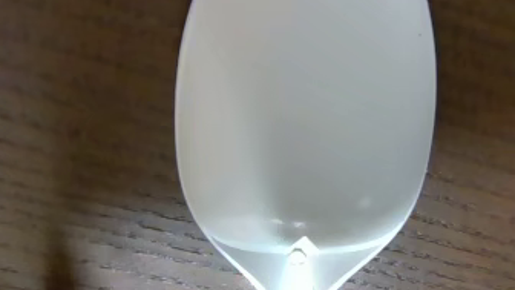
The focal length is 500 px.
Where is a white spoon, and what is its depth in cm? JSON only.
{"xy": [305, 86], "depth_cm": 6.9}
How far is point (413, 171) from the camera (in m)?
0.077
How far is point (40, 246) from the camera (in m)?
0.085
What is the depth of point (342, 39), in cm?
6.6
